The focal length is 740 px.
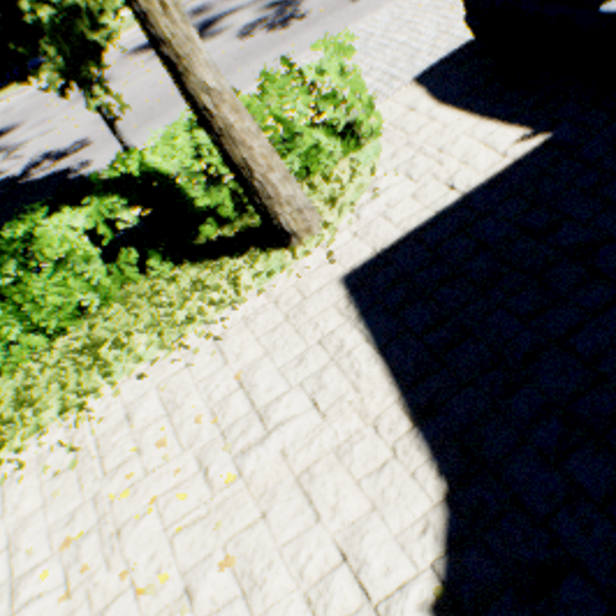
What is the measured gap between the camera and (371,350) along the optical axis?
6.90 m

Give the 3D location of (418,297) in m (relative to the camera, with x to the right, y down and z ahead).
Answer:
(1.10, -0.09, 7.16)

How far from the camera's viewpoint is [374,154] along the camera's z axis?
32.3ft

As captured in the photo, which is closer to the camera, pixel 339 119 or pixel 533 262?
pixel 533 262

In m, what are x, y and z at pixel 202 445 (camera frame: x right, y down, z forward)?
(-0.92, 1.28, 7.03)

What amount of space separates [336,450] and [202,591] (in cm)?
147

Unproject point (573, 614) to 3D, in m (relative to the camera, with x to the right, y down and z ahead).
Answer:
(1.60, 1.85, 4.22)

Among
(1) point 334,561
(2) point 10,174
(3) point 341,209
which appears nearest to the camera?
(1) point 334,561

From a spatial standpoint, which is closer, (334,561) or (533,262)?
(334,561)

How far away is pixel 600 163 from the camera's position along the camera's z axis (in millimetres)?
7413

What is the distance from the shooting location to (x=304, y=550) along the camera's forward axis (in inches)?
219

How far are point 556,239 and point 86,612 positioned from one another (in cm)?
516

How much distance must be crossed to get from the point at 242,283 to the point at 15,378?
9.98 ft

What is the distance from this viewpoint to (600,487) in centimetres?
473

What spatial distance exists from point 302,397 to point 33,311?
4.30 m

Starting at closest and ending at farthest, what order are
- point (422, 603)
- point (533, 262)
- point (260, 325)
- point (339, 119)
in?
1. point (422, 603)
2. point (533, 262)
3. point (260, 325)
4. point (339, 119)

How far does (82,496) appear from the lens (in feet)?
23.9

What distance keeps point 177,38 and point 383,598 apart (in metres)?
5.71

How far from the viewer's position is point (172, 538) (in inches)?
249

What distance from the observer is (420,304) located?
7.07m

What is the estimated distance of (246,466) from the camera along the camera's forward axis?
21.5 ft

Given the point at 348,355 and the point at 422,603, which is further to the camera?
the point at 348,355

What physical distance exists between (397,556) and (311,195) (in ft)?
18.4
